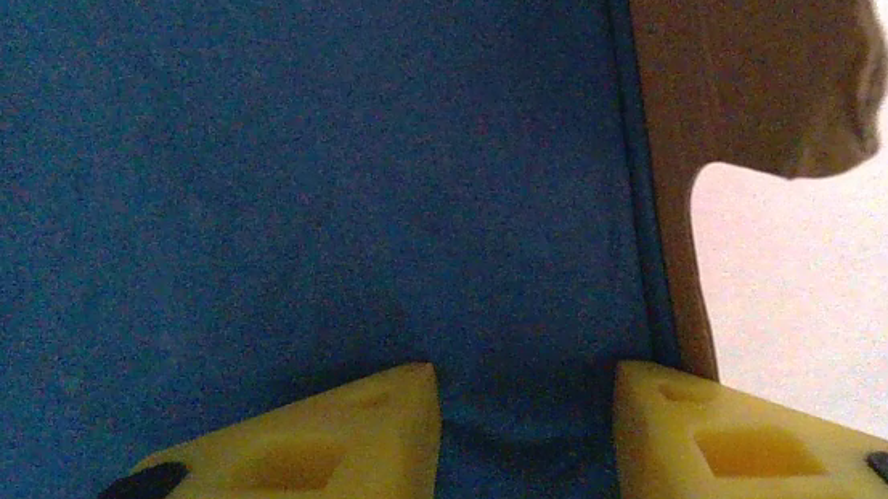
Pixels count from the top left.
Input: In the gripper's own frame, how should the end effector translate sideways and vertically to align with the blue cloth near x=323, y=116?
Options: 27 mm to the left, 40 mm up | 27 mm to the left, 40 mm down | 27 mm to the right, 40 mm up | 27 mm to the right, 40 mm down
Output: 27 mm to the left, 40 mm up
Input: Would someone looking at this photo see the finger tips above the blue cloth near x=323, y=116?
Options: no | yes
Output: no
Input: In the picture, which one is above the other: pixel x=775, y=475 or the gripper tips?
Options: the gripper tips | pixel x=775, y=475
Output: the gripper tips
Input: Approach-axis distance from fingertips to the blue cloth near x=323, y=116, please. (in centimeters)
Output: 1.0 cm
